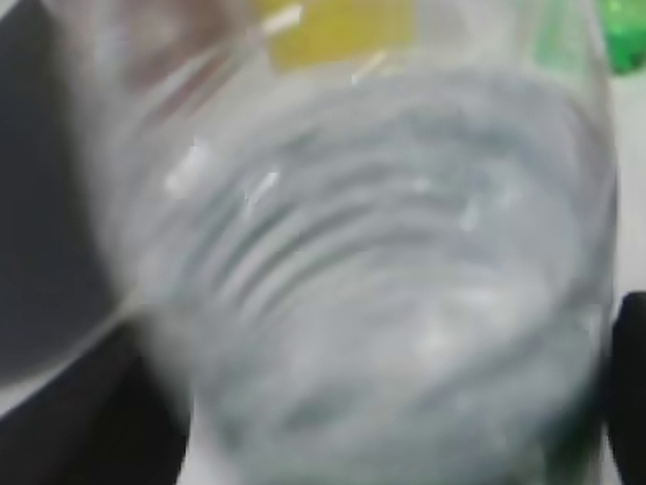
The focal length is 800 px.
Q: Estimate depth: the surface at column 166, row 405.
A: 0.117 metres.
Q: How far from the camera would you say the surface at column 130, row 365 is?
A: 0.102 metres.
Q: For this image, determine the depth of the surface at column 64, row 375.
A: 0.098 metres.
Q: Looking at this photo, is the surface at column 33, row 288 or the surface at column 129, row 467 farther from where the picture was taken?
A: The surface at column 33, row 288.
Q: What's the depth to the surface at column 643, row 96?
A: 0.242 metres.
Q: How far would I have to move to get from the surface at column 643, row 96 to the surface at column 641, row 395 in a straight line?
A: 0.161 metres.
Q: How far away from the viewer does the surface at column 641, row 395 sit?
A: 0.107 metres.
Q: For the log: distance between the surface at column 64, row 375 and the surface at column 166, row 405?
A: 0.022 metres.
